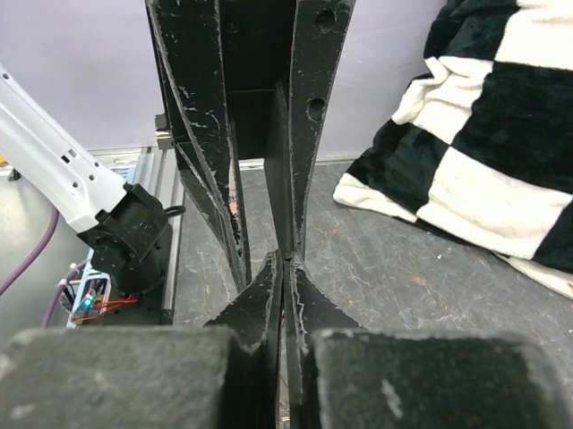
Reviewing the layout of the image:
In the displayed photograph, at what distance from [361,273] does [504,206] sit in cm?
20.8

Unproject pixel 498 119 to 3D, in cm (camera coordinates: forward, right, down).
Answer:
(48.1, 26.5, -11.9)

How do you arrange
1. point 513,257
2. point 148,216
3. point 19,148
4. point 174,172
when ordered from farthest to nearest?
point 174,172 > point 513,257 > point 148,216 > point 19,148

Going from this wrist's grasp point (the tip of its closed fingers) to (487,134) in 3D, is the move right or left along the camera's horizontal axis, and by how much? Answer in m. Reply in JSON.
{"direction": "right", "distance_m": 0.259}

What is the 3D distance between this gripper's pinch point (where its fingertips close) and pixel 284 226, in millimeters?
22

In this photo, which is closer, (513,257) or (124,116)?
(513,257)

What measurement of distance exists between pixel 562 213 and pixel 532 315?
0.448 ft

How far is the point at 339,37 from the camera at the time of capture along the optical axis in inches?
5.38

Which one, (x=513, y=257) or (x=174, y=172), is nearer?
(x=513, y=257)

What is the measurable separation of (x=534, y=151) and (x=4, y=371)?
1.800 feet

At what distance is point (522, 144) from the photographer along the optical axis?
47.0cm

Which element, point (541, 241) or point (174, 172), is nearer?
point (541, 241)

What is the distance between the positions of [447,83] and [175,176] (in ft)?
1.506

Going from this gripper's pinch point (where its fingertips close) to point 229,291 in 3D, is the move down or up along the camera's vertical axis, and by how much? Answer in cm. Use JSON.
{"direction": "down", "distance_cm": 8.6}

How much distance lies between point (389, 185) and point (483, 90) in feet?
0.637

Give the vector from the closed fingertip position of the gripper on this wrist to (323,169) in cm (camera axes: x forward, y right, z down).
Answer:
(55.0, 6.8, -9.9)

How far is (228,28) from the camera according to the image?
0.136 m

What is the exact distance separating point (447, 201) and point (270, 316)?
525mm

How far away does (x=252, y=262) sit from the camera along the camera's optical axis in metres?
0.553

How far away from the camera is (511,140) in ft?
1.561

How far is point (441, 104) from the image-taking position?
546mm

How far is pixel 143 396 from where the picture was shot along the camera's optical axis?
3.0 cm

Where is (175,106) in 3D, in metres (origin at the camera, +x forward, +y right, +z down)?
(0.164, -0.047, -0.046)

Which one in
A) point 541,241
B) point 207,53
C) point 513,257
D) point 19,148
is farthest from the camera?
point 513,257

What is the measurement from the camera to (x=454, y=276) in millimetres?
535

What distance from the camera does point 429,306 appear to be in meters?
0.502

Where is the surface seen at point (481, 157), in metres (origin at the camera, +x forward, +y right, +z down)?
(0.503, 0.255, -0.074)
